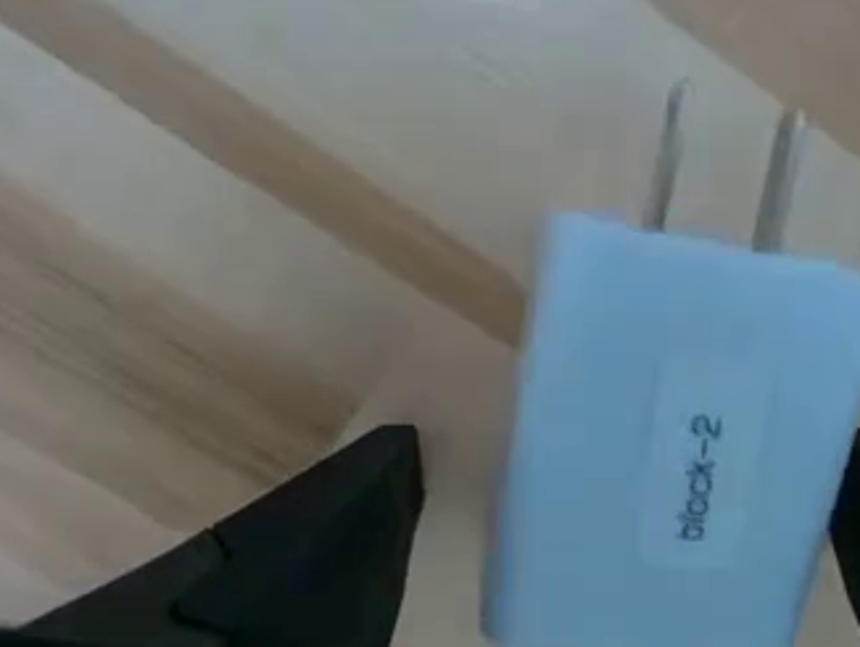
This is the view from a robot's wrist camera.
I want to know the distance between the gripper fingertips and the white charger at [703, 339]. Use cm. 3.1
